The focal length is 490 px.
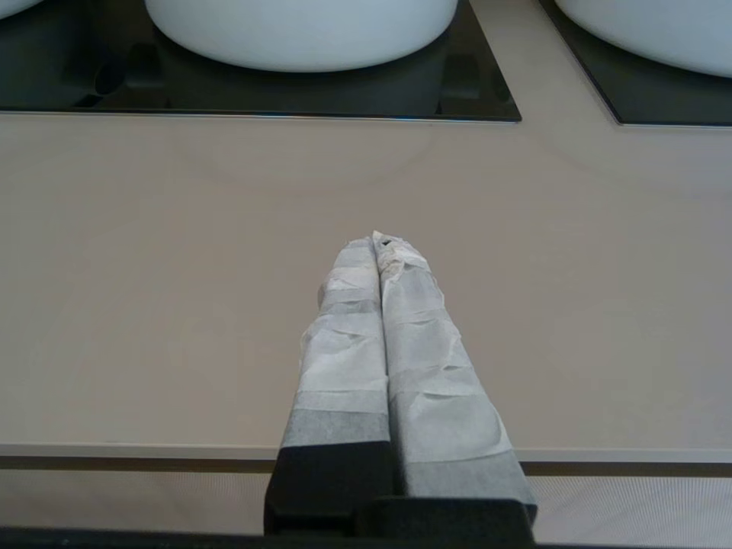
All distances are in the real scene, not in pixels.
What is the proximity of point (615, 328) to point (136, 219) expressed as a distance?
0.295m

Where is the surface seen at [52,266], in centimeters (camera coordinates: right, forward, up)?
(-18.6, 27.9, 0.5)

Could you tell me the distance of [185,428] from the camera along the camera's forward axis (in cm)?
22.6

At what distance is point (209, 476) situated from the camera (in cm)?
21.8

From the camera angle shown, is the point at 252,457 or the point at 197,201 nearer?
the point at 252,457

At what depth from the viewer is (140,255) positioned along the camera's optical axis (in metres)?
0.289

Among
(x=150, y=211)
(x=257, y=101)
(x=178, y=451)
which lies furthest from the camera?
(x=257, y=101)

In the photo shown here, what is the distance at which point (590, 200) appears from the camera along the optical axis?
347 mm

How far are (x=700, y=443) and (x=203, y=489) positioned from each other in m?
0.237

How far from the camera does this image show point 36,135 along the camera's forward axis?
35.3cm

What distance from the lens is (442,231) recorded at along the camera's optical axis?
0.319m

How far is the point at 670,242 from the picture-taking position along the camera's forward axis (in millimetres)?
327

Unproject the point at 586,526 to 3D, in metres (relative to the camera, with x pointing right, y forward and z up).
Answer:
(0.104, 0.235, -0.119)

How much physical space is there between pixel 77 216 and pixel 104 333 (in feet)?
0.317

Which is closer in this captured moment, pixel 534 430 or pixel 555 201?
pixel 534 430

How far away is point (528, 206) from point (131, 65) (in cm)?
35.2

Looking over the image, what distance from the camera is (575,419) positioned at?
9.66 inches

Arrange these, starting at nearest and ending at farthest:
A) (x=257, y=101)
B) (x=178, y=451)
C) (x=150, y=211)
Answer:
(x=178, y=451) < (x=150, y=211) < (x=257, y=101)

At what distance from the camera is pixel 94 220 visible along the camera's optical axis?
0.304 meters

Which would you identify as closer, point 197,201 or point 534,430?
point 534,430

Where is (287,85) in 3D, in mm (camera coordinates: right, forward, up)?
(-67, 410, 159)

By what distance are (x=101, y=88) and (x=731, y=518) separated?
1.646ft

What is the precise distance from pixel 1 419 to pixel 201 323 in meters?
0.103
